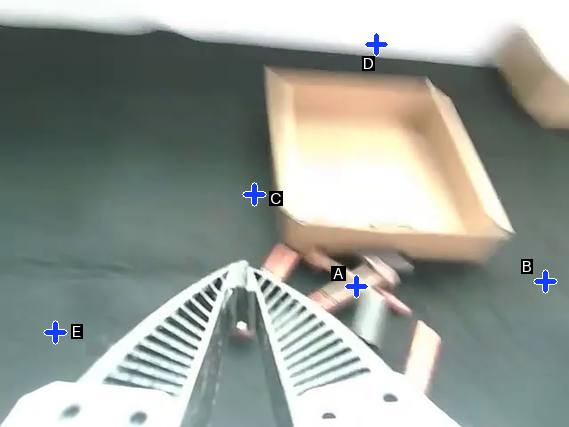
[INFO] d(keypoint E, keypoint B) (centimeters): 34.7
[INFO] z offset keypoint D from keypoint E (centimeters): 25.5
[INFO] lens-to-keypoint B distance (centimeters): 31.6
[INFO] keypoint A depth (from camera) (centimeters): 25.5
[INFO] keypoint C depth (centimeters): 31.5
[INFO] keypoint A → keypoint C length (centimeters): 10.8
